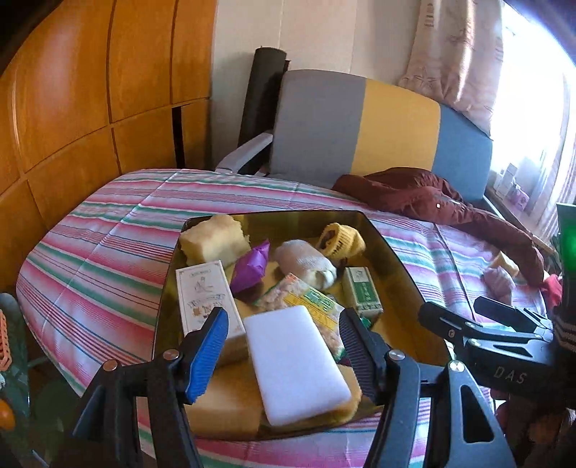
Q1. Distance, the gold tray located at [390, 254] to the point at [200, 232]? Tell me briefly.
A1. Close to 24.8 centimetres.

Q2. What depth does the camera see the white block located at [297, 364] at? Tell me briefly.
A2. 13.8 centimetres.

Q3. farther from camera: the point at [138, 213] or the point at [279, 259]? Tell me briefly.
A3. Probably the point at [138, 213].

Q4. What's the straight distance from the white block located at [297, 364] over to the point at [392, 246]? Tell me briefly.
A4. Close to 30.1 centimetres.

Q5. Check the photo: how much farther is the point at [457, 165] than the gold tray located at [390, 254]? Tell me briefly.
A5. Around 47.6 centimetres deeper.

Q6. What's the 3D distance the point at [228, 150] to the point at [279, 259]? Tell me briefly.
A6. Just about 126.0 centimetres.

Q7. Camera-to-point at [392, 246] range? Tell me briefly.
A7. About 36.0 centimetres from the camera.

